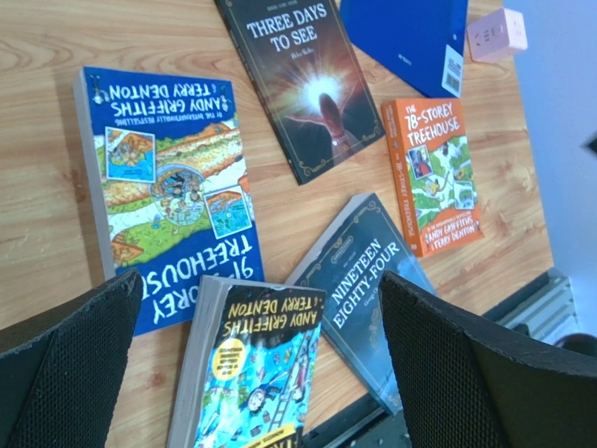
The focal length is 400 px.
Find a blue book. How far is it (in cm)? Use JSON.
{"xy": [157, 119], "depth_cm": 31.9}
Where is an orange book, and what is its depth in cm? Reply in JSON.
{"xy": [428, 142], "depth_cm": 51.4}
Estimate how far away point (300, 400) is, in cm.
37.2
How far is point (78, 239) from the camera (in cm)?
30.4
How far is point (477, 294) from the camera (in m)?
0.599
